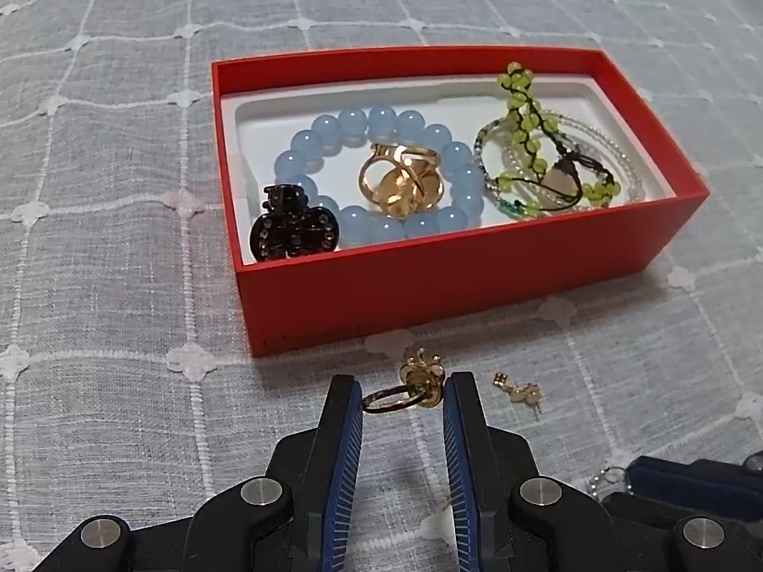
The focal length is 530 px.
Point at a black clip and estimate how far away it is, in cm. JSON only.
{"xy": [293, 230], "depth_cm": 14.7}
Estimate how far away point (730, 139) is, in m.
0.321
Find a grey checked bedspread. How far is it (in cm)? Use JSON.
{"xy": [49, 49], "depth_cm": 25.6}
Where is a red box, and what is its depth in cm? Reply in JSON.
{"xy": [466, 265], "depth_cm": 16.9}
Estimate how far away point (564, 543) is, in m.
0.066
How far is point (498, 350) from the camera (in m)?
0.196
